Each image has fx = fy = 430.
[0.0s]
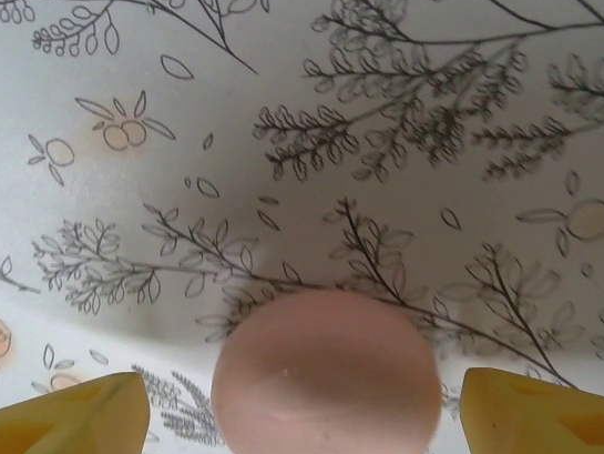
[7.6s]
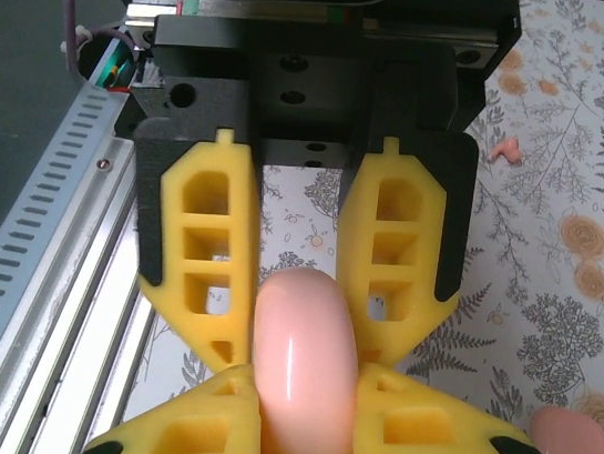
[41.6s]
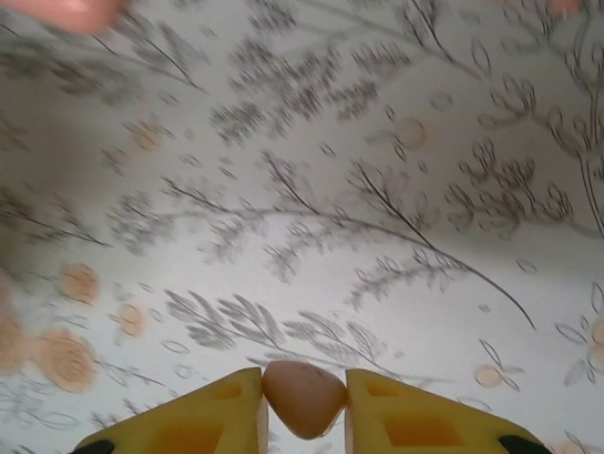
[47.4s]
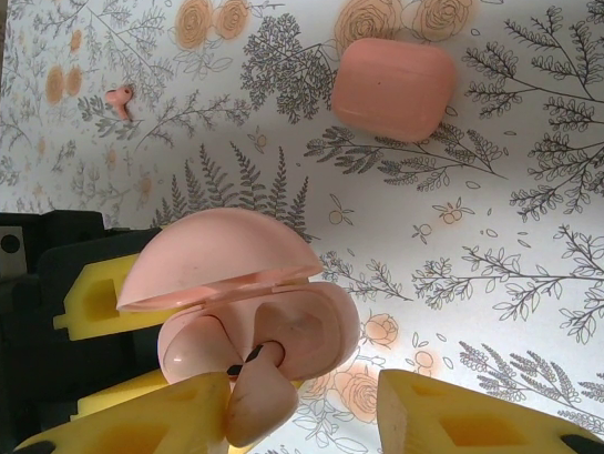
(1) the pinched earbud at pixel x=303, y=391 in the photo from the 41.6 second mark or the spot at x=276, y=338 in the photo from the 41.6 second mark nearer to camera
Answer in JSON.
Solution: {"value": "pinched earbud at pixel x=303, y=391 in the photo from the 41.6 second mark"}
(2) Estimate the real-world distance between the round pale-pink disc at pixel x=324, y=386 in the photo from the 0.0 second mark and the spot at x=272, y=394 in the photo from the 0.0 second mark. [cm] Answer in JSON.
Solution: {"value_cm": 1.0}
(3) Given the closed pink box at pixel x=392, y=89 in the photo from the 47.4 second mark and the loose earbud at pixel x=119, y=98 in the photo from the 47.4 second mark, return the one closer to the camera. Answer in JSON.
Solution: {"value": "closed pink box"}
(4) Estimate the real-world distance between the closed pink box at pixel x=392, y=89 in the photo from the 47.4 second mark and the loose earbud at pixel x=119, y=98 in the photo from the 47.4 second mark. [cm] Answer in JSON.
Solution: {"value_cm": 25.2}
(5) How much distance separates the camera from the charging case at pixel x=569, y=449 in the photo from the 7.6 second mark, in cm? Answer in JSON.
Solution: {"value_cm": 25.7}
